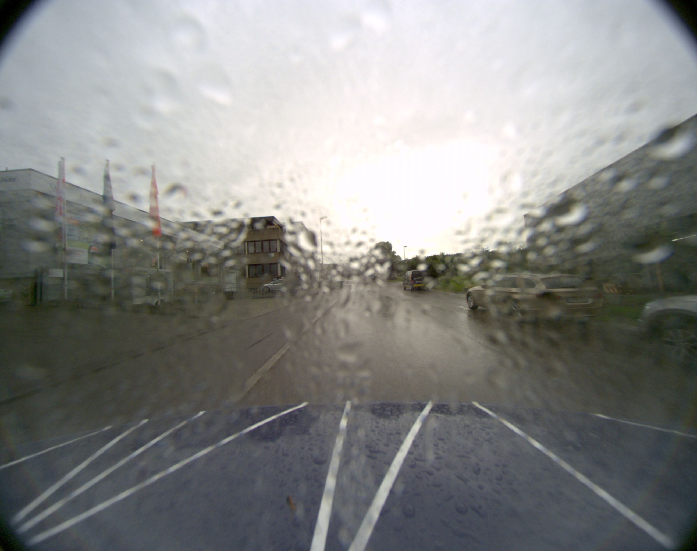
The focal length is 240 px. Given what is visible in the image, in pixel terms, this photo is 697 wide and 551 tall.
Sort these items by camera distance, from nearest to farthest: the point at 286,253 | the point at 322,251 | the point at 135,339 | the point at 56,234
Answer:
1. the point at 135,339
2. the point at 56,234
3. the point at 322,251
4. the point at 286,253

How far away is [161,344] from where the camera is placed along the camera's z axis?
21.7 ft

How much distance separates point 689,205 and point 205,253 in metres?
31.9

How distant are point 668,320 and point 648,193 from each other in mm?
19551

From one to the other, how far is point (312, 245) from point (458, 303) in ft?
123

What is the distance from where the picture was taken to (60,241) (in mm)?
10003

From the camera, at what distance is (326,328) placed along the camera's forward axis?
8297 mm

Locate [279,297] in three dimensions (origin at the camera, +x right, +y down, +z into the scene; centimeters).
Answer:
(-595, 164, 2074)

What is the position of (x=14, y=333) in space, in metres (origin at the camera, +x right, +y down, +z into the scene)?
(-8.94, 1.48, 6.52)

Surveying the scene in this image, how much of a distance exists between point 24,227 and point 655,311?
19.6 meters

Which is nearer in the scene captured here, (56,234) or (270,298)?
(56,234)

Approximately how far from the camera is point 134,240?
14208mm

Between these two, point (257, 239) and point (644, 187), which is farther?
point (257, 239)

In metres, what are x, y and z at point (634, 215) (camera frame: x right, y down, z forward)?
(19.41, -4.29, 16.71)

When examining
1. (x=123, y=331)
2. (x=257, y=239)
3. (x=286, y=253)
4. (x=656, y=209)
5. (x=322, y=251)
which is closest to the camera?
(x=123, y=331)

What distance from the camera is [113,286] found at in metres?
12.1

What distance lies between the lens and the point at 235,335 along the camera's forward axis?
7.55 m

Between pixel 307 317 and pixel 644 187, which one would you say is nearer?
pixel 307 317

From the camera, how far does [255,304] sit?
54.6 ft

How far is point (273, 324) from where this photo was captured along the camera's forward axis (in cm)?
905

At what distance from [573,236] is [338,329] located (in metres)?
26.4

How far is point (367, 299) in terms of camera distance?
1700 centimetres

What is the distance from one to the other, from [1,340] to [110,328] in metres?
1.96
